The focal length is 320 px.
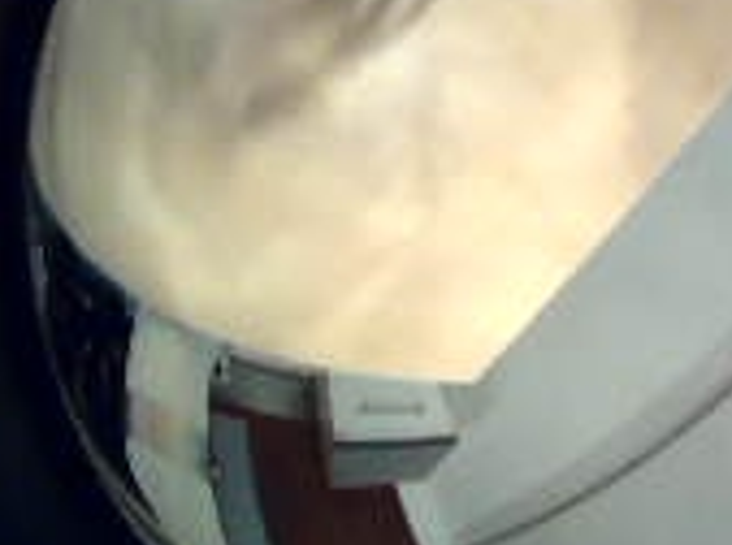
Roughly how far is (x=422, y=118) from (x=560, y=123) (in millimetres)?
92

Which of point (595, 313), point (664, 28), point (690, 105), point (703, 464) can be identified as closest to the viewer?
point (664, 28)

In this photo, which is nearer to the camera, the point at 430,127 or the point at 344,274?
the point at 430,127

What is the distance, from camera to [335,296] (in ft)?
0.950

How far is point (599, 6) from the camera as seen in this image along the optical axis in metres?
0.116

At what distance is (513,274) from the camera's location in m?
0.278

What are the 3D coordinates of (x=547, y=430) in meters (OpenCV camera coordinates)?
(0.427, 0.470, 0.824)

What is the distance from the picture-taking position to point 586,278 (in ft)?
2.389

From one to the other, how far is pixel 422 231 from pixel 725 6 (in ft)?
0.977

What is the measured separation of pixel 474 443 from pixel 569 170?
118.8cm

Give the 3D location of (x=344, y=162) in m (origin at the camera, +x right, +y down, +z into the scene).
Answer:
(-0.016, -0.063, 0.209)

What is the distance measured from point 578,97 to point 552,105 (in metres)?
0.020

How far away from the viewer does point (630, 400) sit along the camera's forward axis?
583 millimetres

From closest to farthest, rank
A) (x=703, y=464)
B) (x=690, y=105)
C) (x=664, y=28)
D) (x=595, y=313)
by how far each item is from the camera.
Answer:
(x=664, y=28)
(x=690, y=105)
(x=703, y=464)
(x=595, y=313)

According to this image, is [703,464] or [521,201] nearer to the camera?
[521,201]

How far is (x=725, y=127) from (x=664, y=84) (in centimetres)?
59.0

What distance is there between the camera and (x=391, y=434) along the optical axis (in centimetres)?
105.7

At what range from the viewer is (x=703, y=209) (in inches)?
16.19

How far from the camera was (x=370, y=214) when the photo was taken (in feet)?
0.769

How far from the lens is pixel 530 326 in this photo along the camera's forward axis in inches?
36.20

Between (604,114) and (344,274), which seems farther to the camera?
(344,274)

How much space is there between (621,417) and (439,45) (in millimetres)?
830

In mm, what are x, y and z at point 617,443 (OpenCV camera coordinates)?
(496, 455, 609)
